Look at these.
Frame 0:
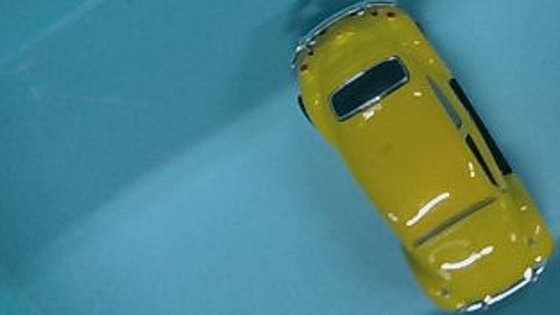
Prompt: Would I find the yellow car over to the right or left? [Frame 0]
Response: right

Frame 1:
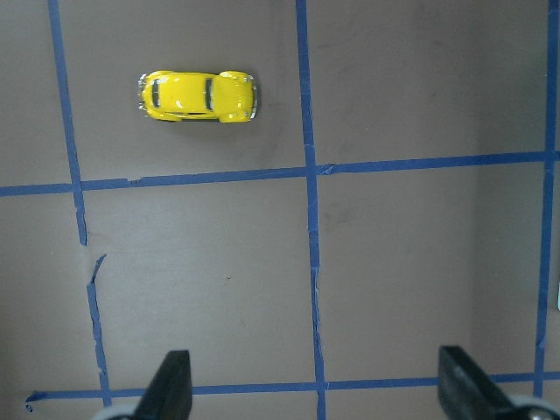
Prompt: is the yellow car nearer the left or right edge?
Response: left

